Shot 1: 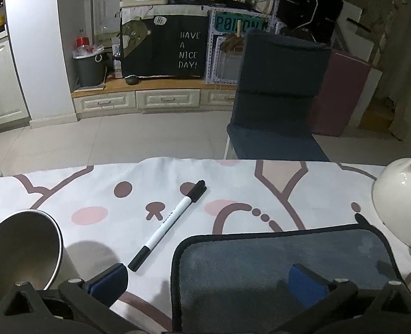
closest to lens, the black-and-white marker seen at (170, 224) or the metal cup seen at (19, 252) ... The metal cup.
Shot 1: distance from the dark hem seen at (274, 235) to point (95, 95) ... 179.0 cm.
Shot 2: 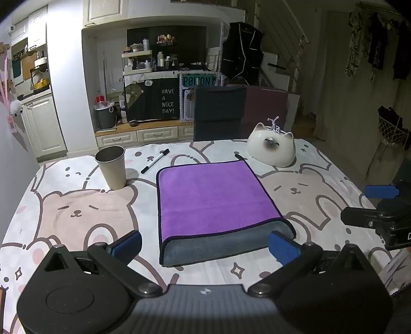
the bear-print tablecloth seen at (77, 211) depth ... 42.5 cm.
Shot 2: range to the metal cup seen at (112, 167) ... 43.9 cm.
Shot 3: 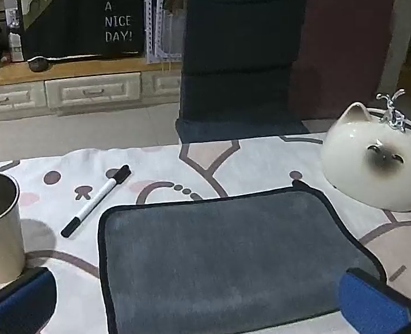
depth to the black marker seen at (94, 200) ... 53.9 cm.
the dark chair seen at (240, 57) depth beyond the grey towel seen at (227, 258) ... 78.2 cm.
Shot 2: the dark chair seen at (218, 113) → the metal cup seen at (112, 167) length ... 101.1 cm.
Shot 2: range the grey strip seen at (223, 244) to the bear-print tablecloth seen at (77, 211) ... 38.2 cm.
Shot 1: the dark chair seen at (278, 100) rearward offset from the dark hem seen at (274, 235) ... 70.7 cm.
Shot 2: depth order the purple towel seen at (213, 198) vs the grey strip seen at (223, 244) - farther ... The purple towel.
